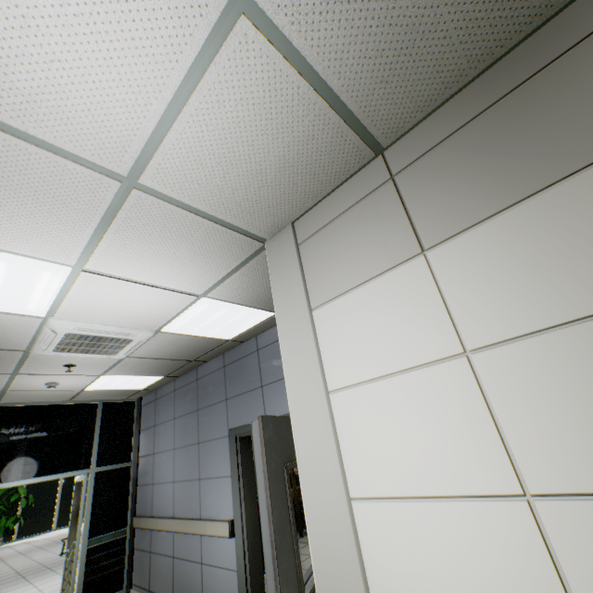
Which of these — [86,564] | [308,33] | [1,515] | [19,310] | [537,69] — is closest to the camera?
[308,33]

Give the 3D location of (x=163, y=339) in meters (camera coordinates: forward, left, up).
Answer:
(3.71, 1.66, -0.54)

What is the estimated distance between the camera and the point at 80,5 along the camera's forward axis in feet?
3.18

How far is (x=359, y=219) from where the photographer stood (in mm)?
1737

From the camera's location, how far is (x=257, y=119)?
4.61 feet

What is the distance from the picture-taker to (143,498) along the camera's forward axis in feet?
18.0

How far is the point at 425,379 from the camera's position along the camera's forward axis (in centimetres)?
130

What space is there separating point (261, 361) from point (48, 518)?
58.1 feet

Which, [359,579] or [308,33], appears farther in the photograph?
[359,579]

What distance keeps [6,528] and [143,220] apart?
60.2 ft

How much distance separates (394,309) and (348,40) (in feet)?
3.79

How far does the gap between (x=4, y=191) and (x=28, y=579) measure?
10.3m

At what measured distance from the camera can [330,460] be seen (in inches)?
59.4

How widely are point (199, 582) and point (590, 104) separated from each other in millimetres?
5824

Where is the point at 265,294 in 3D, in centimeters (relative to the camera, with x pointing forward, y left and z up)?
(305, 32, 2)

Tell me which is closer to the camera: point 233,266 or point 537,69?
point 537,69

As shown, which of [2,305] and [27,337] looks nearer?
[2,305]

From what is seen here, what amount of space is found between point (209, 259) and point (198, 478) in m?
3.72

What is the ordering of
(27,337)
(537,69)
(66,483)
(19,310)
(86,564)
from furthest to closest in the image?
(66,483) > (86,564) > (27,337) > (19,310) > (537,69)

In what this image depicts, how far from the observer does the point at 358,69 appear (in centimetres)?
129

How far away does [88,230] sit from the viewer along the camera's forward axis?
1858 mm

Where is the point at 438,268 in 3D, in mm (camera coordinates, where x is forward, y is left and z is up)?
(1363, -654, 130)

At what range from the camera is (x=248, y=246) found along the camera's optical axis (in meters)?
2.28
